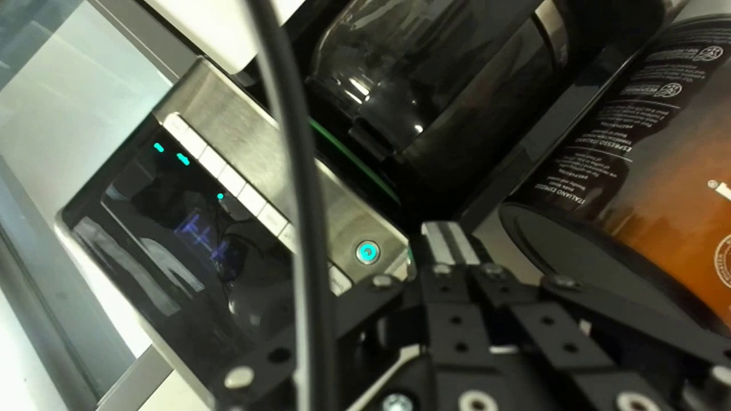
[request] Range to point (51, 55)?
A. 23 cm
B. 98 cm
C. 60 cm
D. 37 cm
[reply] B
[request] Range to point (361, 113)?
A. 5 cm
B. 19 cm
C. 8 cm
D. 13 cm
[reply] B
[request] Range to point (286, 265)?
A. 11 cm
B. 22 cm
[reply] B
